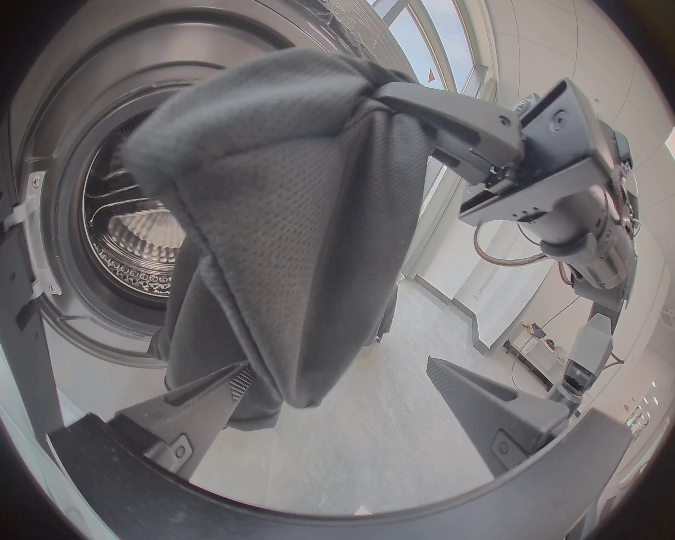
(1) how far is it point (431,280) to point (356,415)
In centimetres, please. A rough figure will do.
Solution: about 206 centimetres
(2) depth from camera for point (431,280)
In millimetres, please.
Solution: about 2181 millimetres
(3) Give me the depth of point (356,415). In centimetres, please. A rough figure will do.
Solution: about 51 centimetres
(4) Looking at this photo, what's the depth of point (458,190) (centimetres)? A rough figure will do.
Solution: about 180 centimetres
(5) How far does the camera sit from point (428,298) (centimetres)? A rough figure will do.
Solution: about 196 centimetres
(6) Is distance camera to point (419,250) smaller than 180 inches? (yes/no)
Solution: yes
